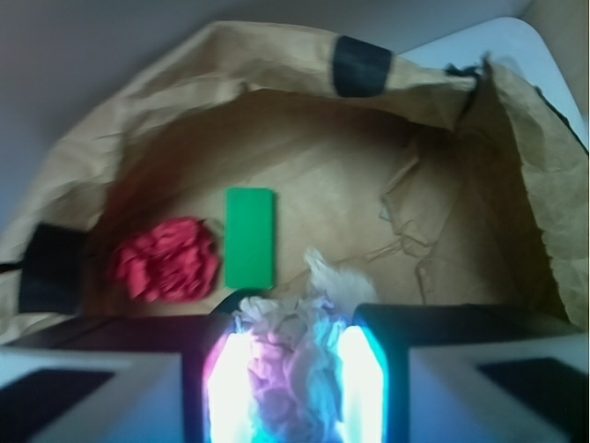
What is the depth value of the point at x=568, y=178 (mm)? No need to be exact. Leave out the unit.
81
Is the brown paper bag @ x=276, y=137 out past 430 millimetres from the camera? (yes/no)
no
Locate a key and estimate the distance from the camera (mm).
no key in this image
